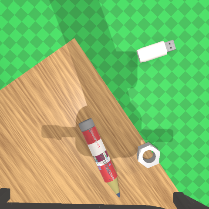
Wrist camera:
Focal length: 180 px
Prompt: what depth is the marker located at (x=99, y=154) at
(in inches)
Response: Approx. 8.8 inches.

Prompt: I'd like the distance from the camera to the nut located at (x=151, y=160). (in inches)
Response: Approx. 9.1 inches.

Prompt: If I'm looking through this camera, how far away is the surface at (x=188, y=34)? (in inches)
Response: Approx. 9.0 inches.

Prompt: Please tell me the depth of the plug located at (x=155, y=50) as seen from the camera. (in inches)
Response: Approx. 8.8 inches.

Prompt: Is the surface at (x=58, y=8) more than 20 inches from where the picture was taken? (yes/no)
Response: No.

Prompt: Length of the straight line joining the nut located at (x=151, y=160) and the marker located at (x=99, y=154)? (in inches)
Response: Approx. 2.6 inches.

